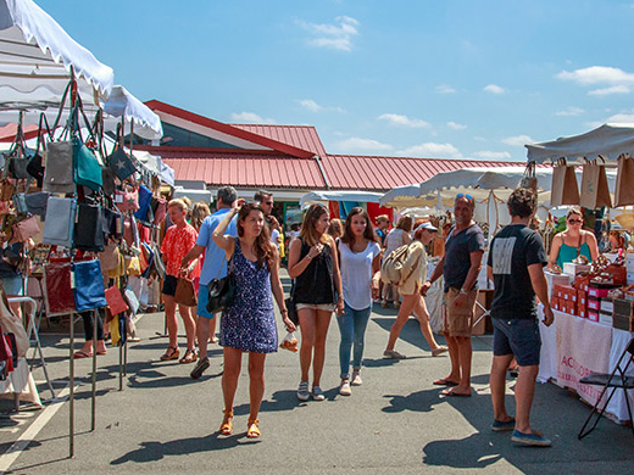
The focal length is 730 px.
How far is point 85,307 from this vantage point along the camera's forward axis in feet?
18.2

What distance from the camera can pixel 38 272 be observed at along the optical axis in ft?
27.5

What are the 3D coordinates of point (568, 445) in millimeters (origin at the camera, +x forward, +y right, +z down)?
(5415, 1950, 1612)

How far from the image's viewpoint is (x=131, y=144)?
8211mm

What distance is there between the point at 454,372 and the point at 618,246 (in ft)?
29.7

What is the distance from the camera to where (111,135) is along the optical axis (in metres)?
8.92

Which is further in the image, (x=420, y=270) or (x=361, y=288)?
(x=420, y=270)

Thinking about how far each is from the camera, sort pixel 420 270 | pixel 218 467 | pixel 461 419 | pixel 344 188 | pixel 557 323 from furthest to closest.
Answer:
pixel 344 188, pixel 420 270, pixel 557 323, pixel 461 419, pixel 218 467

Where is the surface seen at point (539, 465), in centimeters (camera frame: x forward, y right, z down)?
(495, 157, 162)

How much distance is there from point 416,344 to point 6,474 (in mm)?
6428

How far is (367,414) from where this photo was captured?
6353 millimetres

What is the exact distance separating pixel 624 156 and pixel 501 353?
2657 millimetres

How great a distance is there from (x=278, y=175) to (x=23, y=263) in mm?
23251

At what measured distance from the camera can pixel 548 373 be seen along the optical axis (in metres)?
7.49

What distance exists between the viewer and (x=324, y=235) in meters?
6.61

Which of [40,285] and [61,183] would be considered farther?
[40,285]

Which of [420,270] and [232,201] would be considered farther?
[420,270]

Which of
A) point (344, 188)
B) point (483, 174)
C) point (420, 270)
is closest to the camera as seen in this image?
point (420, 270)

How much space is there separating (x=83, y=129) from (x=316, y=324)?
16.2ft

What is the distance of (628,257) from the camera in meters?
6.18

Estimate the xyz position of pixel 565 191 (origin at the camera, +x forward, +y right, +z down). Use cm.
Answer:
(818, 286, -53)

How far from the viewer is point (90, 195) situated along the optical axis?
574 cm

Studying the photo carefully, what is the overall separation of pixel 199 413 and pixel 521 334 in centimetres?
287
